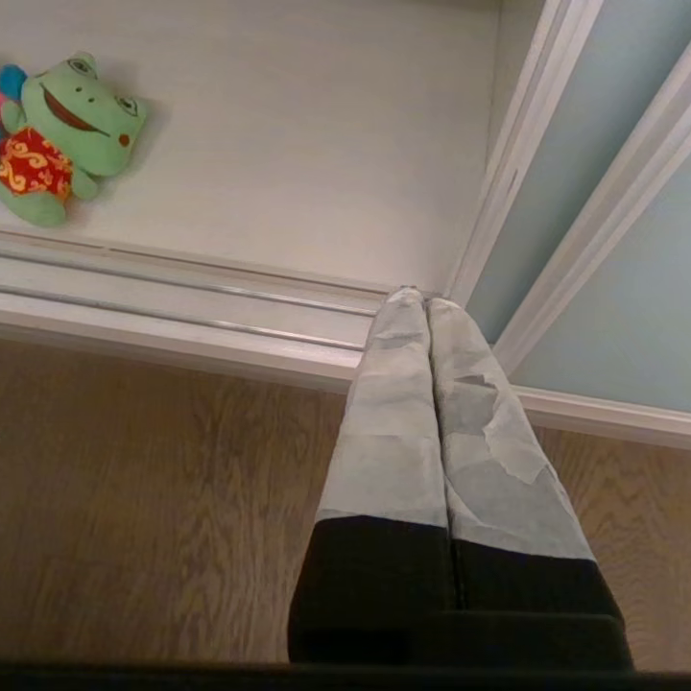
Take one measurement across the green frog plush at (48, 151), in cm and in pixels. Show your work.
Real size ≈ 17.2 cm
Endpoints: (3, 200), (108, 88)
Size in pixels = √((108 - 3)² + (200 - 88)²) = 154 px
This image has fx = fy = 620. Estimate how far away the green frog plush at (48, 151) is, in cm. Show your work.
Depth = focal length · real size / size in pixels = 620 · 17.2 / 154 = 69.2 cm
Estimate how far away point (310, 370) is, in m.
0.713
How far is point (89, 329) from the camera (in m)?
0.713
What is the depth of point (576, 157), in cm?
36.9
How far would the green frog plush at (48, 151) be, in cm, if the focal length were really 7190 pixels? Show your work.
Depth = focal length · real size / size in pixels = 7190 · 17.2 / 154 = 803.0 cm
